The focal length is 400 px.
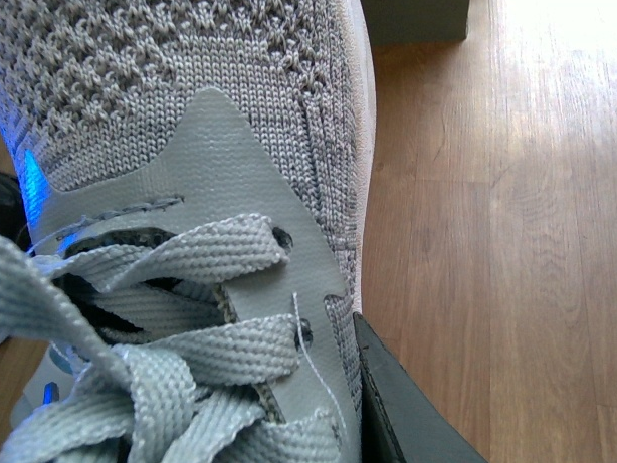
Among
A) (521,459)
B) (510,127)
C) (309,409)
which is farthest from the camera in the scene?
(510,127)

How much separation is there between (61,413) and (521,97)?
68.5 cm

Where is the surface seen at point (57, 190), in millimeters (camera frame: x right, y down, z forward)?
(-49, -8, 78)

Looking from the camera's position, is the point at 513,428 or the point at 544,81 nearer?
the point at 513,428

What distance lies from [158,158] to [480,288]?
1.630 ft

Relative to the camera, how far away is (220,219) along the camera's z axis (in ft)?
0.231

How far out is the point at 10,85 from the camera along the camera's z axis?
81 millimetres

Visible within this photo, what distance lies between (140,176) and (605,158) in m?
0.633

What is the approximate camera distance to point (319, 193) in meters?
0.079

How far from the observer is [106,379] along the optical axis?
0.201 feet

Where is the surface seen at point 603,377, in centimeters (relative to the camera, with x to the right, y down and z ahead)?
(32.2, 15.9, 43.2)

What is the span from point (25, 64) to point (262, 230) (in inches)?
2.30

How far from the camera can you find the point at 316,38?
0.084 meters

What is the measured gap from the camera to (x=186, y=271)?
0.211 feet

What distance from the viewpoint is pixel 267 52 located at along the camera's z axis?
78mm

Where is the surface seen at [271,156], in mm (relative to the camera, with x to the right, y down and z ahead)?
(-7, -14, 75)

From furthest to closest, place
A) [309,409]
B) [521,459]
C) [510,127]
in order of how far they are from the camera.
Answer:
[510,127] > [521,459] > [309,409]

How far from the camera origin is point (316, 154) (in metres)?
0.079

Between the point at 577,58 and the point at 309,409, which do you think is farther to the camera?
the point at 577,58

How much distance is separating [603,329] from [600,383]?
0.194ft

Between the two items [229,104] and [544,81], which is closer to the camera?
[229,104]

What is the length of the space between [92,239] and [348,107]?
58 mm

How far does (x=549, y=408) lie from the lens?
1.422 feet
